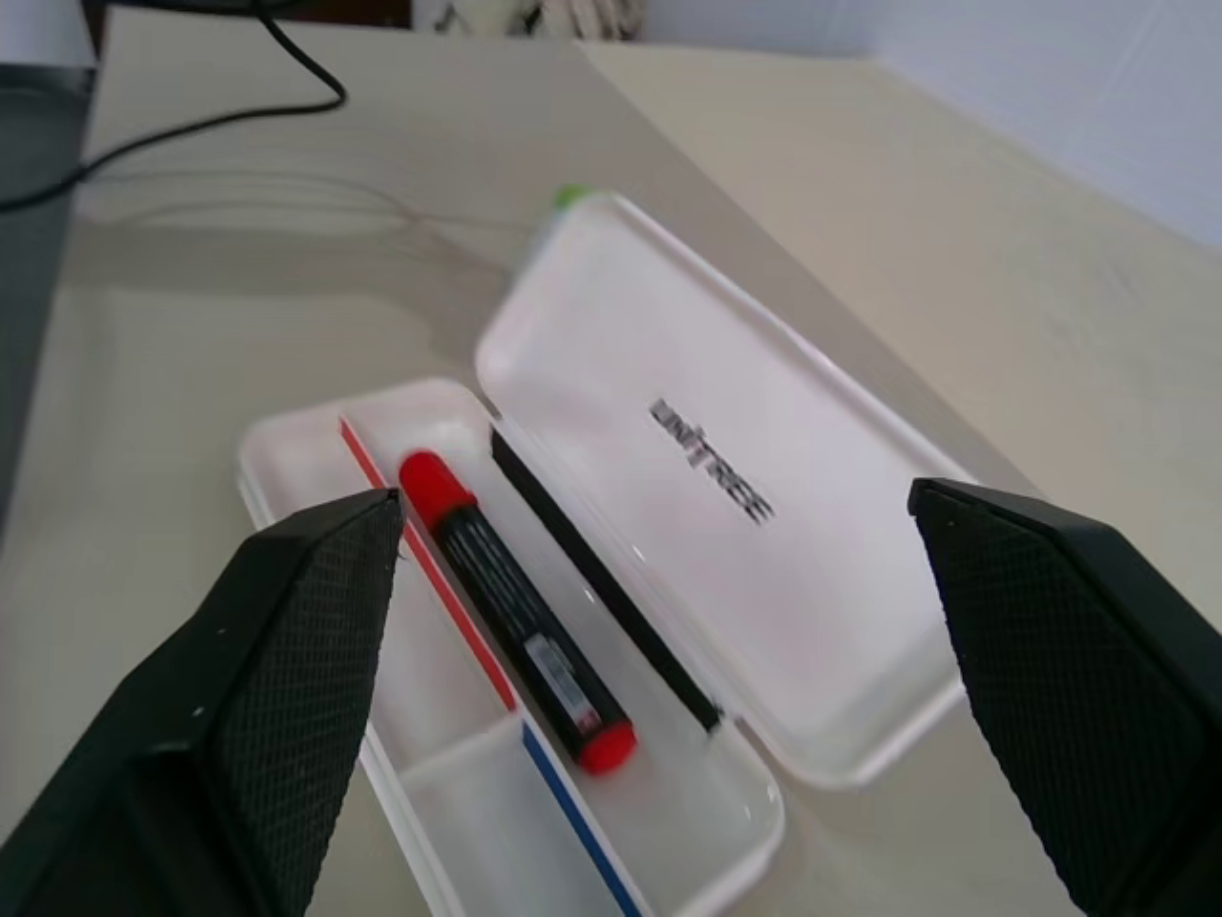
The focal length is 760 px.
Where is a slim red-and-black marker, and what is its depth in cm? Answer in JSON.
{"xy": [592, 725], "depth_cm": 20.5}
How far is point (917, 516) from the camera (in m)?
0.103
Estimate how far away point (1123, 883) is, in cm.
6.3
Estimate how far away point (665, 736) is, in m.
0.224
